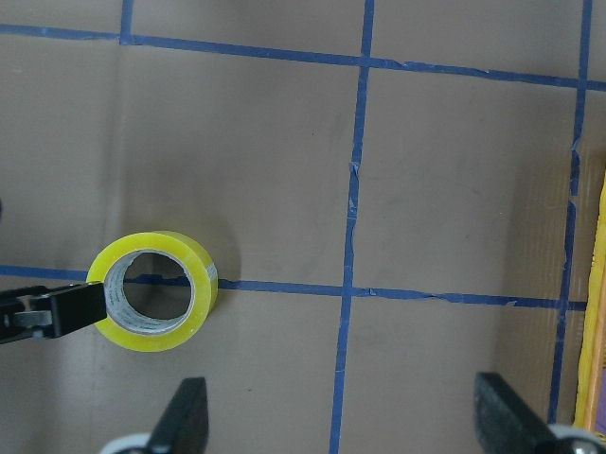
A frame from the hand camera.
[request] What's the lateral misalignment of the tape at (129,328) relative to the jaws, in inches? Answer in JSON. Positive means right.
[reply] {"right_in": -7}
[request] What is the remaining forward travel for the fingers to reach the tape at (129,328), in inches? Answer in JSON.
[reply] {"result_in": 9}
